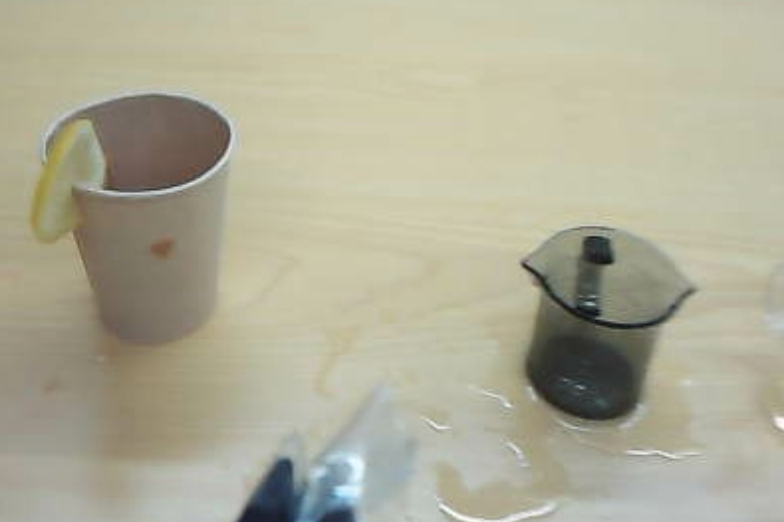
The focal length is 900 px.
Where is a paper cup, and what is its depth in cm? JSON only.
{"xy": [159, 233], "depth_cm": 35.8}
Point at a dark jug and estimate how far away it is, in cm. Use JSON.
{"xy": [602, 322], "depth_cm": 34.5}
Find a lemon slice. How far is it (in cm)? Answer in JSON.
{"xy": [66, 177], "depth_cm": 33.0}
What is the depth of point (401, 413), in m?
0.38
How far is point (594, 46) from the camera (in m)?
0.66
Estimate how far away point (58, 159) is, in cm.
32.3
